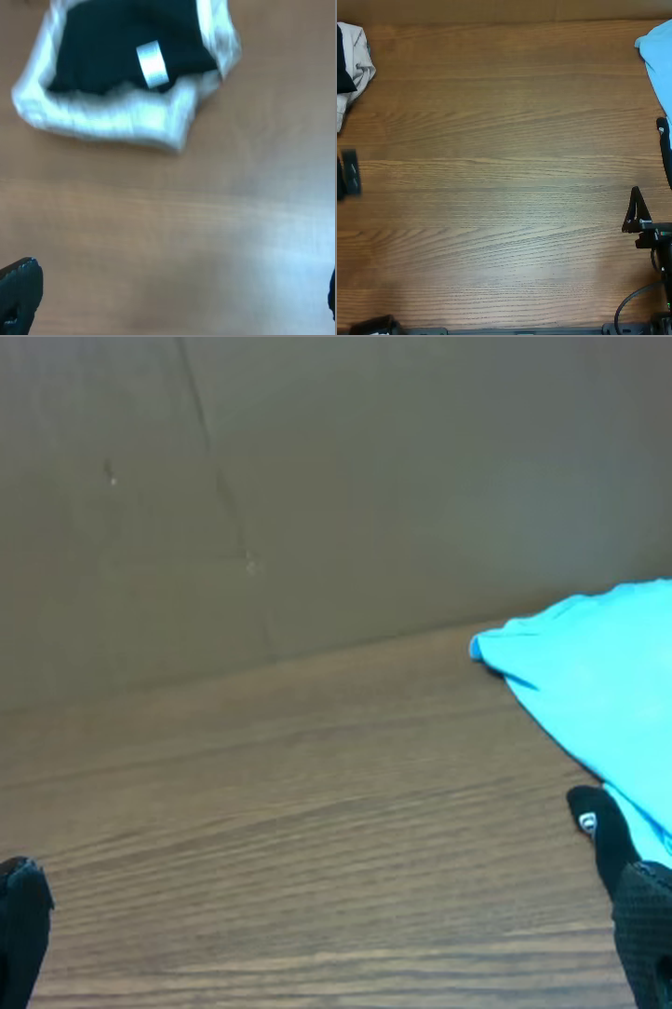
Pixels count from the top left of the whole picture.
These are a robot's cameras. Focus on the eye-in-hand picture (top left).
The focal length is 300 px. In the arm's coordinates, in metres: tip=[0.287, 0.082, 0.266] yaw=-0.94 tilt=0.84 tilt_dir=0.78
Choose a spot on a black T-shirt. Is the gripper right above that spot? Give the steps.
Black T-shirt: at (112, 42)
Spot straight below the gripper: (225, 282)
Error right in the picture ≈ -0.114 m
Error up in the picture ≈ 0.256 m
Picture right, in the arm's axes = (cos(yaw), sin(yaw)) = (cos(-0.94), sin(-0.94)) = (0.590, -0.808)
Picture up, in the arm's axes = (-sin(yaw), cos(yaw)) = (0.808, 0.590)
Move = error right * picture right + error up * picture up = -0.114 * (0.590, -0.808) + 0.256 * (0.808, 0.590) = (0.140, 0.243) m
Goal = tip + move = (0.287, 0.082) + (0.140, 0.243) = (0.427, 0.325) m
Distance to move = sqrt(0.140^2 + 0.243^2) = 0.280 m
Lined up (within 0.02 m)? 0.280 >= 0.02, so no
